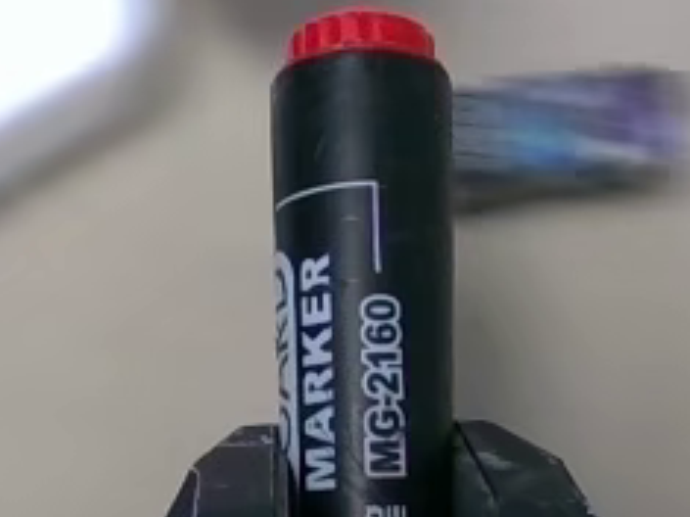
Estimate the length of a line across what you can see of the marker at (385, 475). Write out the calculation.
Actual span ~ 1.6 cm
Endpoints: (285, 477), (446, 474)
Apparent span = sqrt((446 - 285)**2 + (477 - 474)**2) = 161 px
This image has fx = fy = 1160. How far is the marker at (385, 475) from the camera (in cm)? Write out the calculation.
Depth = focal length * actual span / apparent span = 1160 * 1.6 / 161 = 11.5 cm
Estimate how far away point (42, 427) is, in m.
0.178
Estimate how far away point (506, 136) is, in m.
0.174
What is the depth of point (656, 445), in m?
0.180
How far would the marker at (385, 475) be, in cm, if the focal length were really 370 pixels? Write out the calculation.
Depth = focal length * actual span / apparent span = 370 * 1.6 / 161 = 3.7 cm
